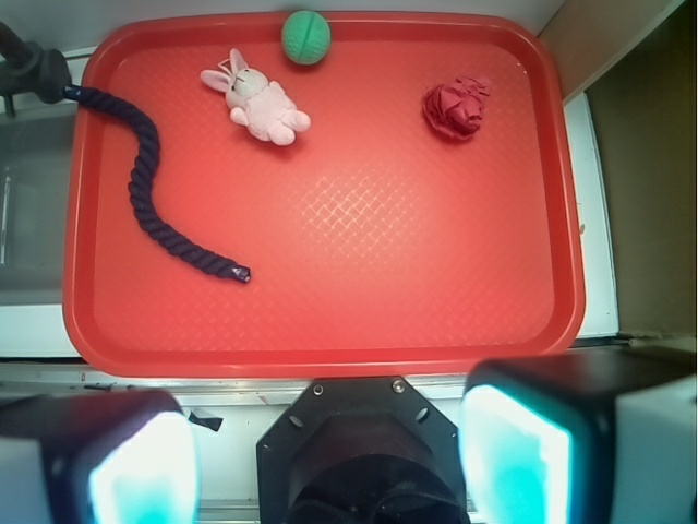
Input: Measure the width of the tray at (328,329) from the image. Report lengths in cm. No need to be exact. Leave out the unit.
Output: 25
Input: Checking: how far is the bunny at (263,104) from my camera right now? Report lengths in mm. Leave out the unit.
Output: 265
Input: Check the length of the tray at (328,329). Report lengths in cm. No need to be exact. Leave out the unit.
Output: 40
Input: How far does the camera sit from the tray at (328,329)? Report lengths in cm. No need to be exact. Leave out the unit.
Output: 28
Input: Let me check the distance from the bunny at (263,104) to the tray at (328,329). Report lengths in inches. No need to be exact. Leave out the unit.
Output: 7
